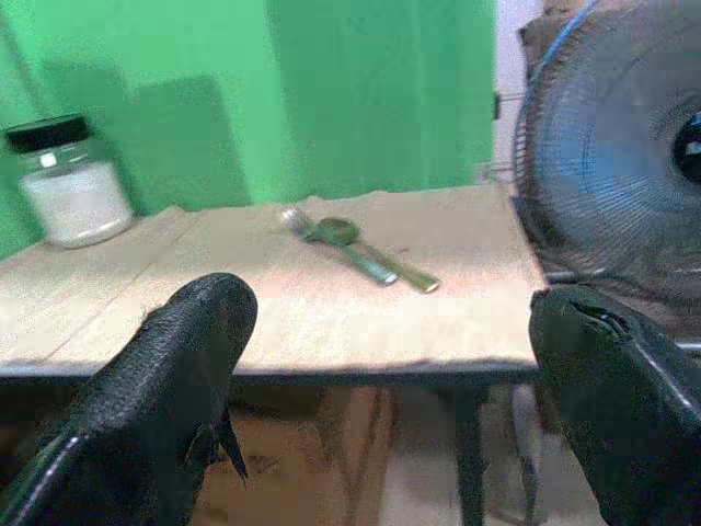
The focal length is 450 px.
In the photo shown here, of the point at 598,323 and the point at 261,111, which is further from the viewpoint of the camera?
the point at 261,111

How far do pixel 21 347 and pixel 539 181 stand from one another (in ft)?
2.208

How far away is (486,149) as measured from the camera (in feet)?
1.805

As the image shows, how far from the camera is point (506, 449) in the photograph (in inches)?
36.93

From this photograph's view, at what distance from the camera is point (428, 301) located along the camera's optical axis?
39.0 centimetres

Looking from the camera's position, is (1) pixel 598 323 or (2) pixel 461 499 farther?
(2) pixel 461 499

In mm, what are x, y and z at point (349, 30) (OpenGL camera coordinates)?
(-3, 266, -507)

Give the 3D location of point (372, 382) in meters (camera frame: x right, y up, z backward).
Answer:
(0.015, -0.088, -0.331)

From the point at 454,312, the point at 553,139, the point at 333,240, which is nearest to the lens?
the point at 454,312

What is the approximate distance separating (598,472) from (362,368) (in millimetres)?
262

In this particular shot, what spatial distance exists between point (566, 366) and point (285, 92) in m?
0.536

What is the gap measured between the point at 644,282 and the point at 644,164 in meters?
0.271

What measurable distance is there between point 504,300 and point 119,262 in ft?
1.479

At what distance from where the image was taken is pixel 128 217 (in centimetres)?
65.0

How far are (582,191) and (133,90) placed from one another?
635 millimetres

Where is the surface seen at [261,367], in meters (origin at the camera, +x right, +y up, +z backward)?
(-0.070, -0.080, -0.346)

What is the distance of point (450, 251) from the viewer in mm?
457

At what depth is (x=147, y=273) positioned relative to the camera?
20.20 inches

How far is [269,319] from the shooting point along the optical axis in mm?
398

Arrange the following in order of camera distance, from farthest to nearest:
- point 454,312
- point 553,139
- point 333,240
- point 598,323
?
1. point 553,139
2. point 333,240
3. point 454,312
4. point 598,323

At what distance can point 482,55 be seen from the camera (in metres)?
0.499

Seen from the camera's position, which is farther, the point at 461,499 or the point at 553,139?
the point at 553,139

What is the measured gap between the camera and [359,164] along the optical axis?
0.582 m
